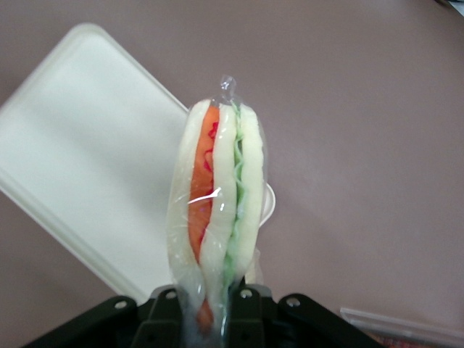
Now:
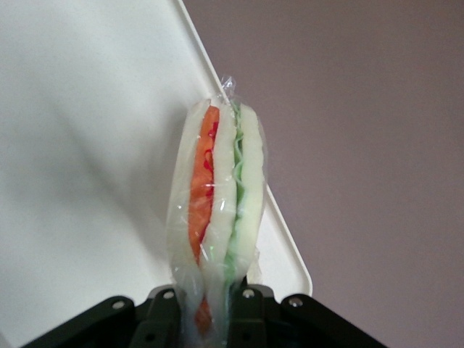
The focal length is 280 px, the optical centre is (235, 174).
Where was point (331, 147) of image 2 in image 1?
[255, 94]
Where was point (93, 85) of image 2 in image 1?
[97, 115]
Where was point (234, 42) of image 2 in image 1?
[164, 55]
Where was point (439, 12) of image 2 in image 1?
out of view
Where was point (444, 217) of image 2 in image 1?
[376, 111]
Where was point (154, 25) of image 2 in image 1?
[116, 68]
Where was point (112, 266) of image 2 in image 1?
[141, 211]
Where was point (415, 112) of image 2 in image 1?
[315, 42]
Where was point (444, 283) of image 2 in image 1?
[397, 163]
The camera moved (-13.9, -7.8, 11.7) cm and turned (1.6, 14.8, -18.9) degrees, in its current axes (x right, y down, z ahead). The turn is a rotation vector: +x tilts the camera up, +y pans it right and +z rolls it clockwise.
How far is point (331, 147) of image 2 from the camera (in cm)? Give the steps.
Same point in image 1: (255, 94)
Lens distortion: small
Without the rotation = (255, 94) rotated by (-1.6, -14.8, 18.9) degrees = (207, 101)
Disparity in x = 207 - 331 = -124 px
Pixels from centre = 207 - 235 = -28 px
Depth = (focal length · move right - pixels from centre · move ahead) / disparity = (280 · (-13.9) - (-28) · 11.7) / (-124) = (-3892 - (-327.6)) / (-124) = -3564.4 / (-124) = 28.7 cm
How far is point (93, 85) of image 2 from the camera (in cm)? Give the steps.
Same point in image 1: (97, 115)
Lens distortion: small
Without the rotation = (97, 115) rotated by (-1.6, -14.8, 18.9) degrees = (27, 52)
Disparity in x = 27 - 93 = -66 px
Pixels from centre = 27 - 235 = -208 px
Depth = (focal length · move right - pixels from centre · move ahead) / disparity = (280 · (-13.9) - (-208) · 11.7) / (-66) = (-3892 - (-2433.6)) / (-66) = -1458.4 / (-66) = 22.1 cm
